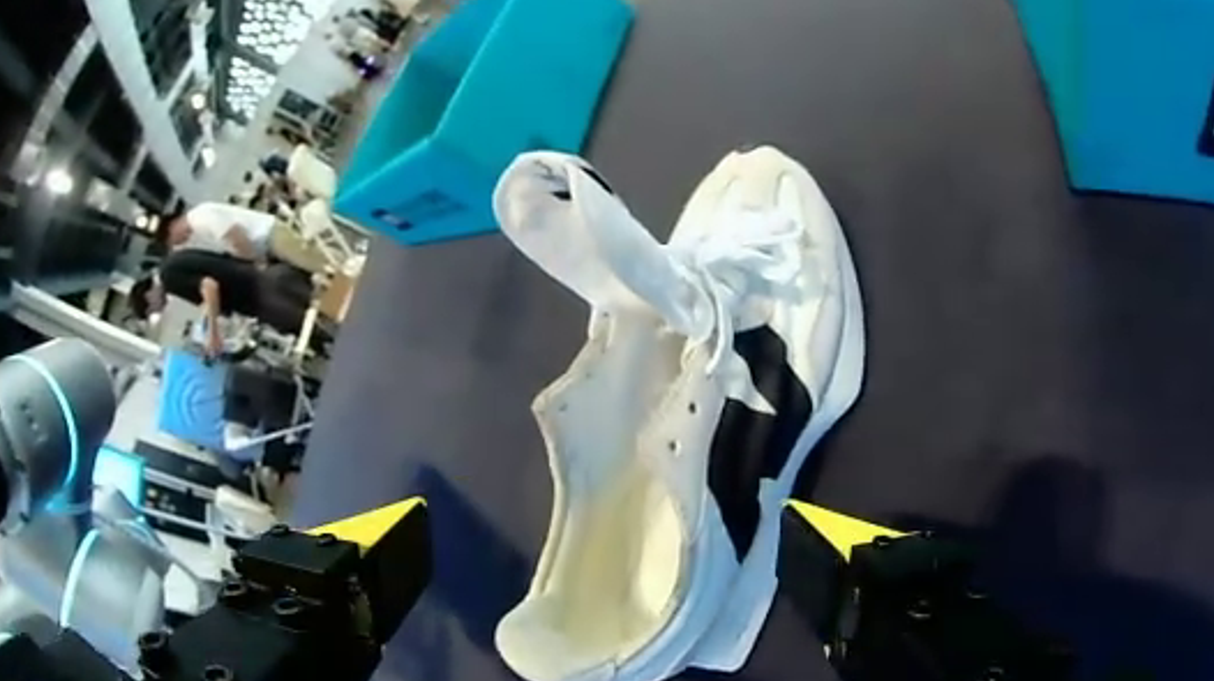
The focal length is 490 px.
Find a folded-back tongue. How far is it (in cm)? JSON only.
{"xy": [557, 208], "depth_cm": 18.3}
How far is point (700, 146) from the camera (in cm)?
34.9
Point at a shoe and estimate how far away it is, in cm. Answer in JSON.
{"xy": [716, 370], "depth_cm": 17.5}
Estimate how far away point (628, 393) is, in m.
0.201
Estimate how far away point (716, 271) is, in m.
0.192
